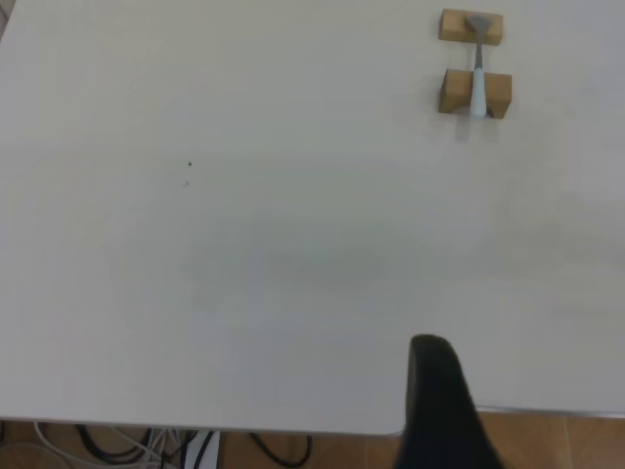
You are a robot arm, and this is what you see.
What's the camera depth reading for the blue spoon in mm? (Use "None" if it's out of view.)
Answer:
547mm
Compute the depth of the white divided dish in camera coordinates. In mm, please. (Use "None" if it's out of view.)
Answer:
None
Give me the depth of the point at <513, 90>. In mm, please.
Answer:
596mm
